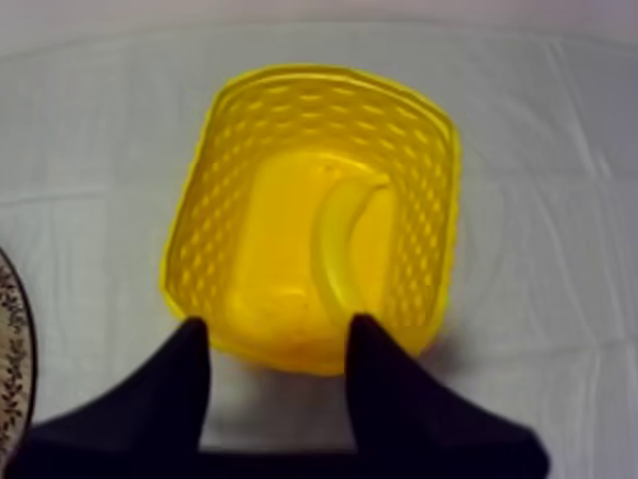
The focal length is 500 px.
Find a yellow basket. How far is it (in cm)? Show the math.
Pixel: (311, 243)
Edges: (281, 368), (360, 72)
Span in the image = √((360 - 281)² + (368 - 72)²) = 306 px
True span ≈ 22.8 cm
Depth = focal length · true span / span in the image = 500 · 22.8 / 306 = 37.3 cm
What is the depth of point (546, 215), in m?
0.424
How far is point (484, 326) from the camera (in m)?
0.389
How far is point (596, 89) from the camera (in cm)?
47.6
